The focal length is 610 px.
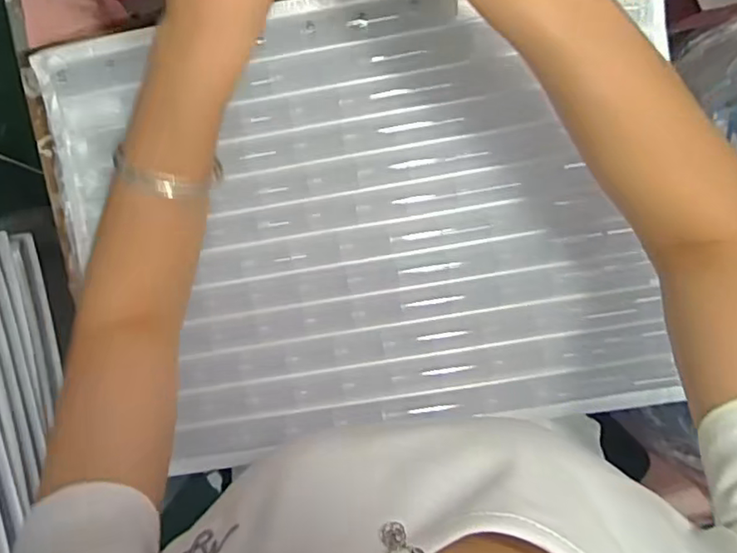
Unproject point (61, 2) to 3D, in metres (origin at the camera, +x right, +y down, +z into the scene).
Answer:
(-0.280, -0.250, 0.527)

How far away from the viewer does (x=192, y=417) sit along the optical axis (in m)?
0.461

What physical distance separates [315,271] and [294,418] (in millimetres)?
114

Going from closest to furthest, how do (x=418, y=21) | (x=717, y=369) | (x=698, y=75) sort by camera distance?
(x=717, y=369) < (x=418, y=21) < (x=698, y=75)

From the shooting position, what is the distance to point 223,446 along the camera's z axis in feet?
1.512

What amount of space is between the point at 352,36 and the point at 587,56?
19.3cm

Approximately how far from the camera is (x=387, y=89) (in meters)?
0.447

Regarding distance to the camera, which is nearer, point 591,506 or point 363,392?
point 591,506

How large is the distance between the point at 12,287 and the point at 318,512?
66.4 centimetres

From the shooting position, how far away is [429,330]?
18.63 inches

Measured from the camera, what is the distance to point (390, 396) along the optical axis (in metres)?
0.471

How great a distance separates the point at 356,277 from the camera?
461mm

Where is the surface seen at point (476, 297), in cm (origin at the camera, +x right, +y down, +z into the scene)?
(8.1, 1.6, 47.4)

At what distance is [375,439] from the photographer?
0.290 meters

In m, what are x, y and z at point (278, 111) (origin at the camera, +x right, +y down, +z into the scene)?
(-0.067, -0.123, 0.446)

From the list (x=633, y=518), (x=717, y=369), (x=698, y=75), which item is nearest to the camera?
(x=633, y=518)

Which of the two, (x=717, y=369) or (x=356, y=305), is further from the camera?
(x=356, y=305)

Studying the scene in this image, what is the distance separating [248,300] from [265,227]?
5.9cm

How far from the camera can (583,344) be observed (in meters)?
0.458

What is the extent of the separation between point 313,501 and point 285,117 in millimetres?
287

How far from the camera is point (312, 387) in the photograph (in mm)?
469

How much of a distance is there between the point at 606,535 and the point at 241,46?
268mm
